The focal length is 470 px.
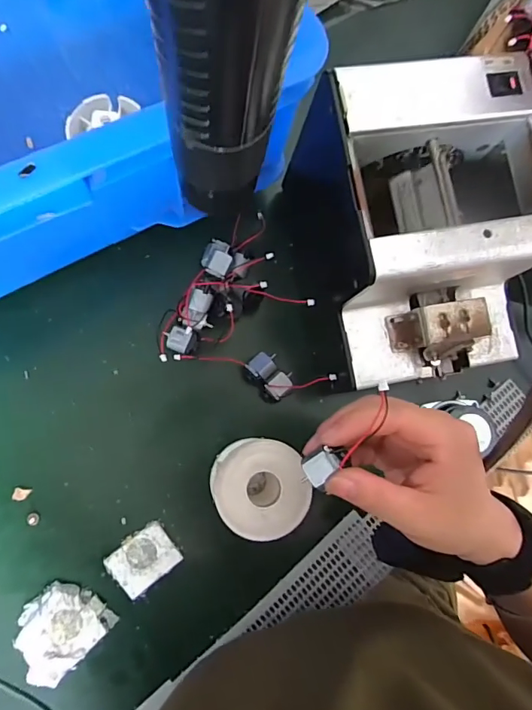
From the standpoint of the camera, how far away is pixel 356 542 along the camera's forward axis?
36.7cm

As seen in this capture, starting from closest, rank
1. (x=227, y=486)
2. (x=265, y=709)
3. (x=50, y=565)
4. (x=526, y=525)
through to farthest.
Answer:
(x=265, y=709)
(x=526, y=525)
(x=227, y=486)
(x=50, y=565)

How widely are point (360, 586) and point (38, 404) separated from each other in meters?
0.282

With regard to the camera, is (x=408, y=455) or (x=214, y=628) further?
(x=214, y=628)

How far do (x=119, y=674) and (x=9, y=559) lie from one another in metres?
0.114

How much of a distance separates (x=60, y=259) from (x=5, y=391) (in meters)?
0.107

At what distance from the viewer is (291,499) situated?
306mm

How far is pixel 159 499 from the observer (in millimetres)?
355

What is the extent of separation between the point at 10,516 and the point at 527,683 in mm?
336

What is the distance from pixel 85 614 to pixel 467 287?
35.4 cm

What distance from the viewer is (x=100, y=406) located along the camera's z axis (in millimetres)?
357

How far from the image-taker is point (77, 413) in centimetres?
35.4

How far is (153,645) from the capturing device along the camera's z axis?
337 mm

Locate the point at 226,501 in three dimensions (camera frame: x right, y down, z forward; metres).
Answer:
(-0.025, 0.095, 0.301)

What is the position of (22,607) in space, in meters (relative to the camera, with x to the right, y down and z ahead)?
(-0.173, 0.179, 0.328)

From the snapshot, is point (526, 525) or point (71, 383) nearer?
point (526, 525)

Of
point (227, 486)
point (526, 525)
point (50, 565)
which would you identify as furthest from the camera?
point (50, 565)

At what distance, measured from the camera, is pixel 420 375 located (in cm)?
31.8

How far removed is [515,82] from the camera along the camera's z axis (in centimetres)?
27.9

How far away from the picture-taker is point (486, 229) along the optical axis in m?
0.263

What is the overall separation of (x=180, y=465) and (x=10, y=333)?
16.3 centimetres

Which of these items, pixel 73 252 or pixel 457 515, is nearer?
pixel 457 515

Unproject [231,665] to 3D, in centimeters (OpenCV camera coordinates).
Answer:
(-2.1, 18.8, 28.0)
